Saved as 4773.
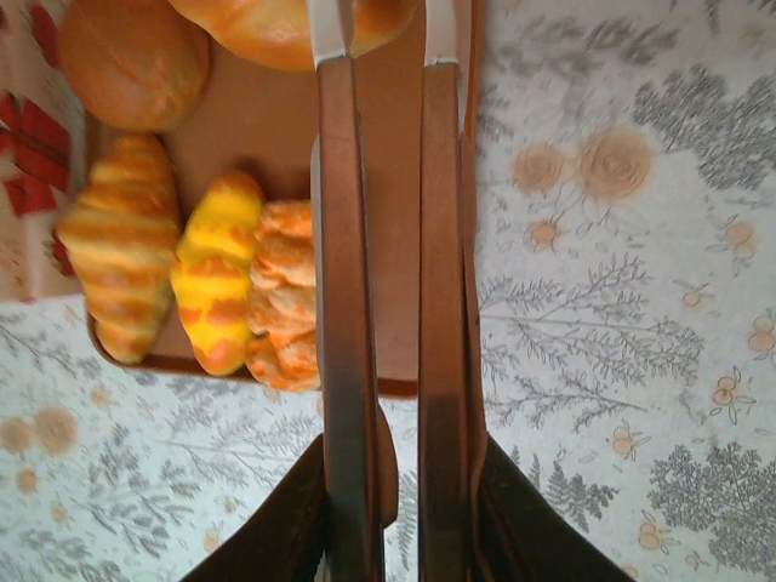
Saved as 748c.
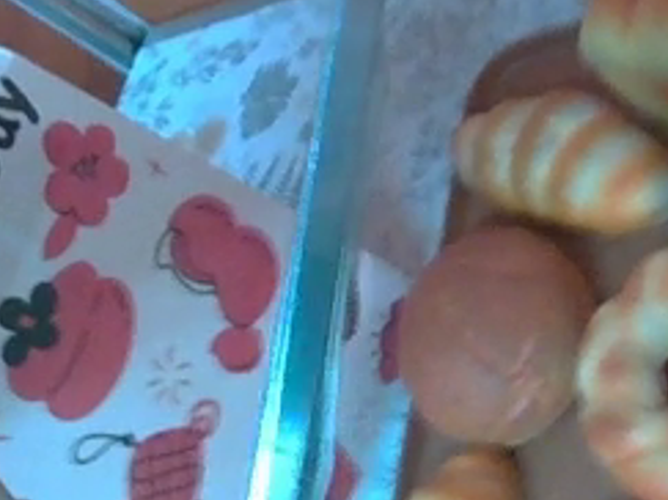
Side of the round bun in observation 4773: left.
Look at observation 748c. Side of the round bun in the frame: right.
